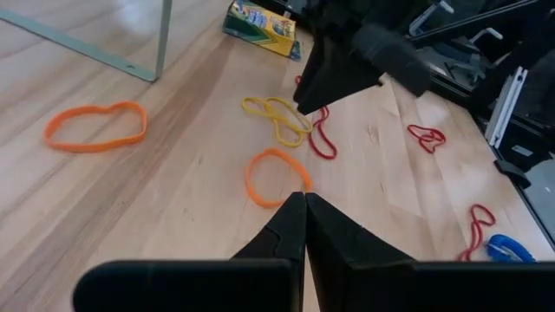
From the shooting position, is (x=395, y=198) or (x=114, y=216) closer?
(x=114, y=216)

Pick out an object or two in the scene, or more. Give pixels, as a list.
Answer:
- red band [321, 138]
- yellow band [277, 117]
- orange band [277, 177]

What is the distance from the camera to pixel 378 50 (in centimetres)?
16.6

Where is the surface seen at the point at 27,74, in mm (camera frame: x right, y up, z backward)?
(-194, 65, -214)

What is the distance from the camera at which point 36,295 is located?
13.2cm

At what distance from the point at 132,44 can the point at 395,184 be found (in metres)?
0.32

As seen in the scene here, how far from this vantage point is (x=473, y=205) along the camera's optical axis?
1.104 feet

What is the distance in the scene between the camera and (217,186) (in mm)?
212

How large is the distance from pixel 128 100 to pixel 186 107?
0.156ft

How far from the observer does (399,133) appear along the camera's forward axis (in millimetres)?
386

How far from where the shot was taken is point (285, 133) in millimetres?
288

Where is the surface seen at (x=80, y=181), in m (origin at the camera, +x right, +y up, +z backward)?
(-0.126, -0.015, -0.175)

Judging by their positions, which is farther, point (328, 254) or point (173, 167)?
point (173, 167)

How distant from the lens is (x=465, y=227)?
30.0cm

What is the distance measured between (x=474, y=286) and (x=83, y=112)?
0.25 meters

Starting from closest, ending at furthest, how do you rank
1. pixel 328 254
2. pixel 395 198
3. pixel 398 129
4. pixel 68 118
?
1. pixel 328 254
2. pixel 68 118
3. pixel 395 198
4. pixel 398 129

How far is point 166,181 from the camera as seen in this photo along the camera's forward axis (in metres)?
0.20

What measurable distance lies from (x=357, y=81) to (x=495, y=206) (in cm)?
27.1
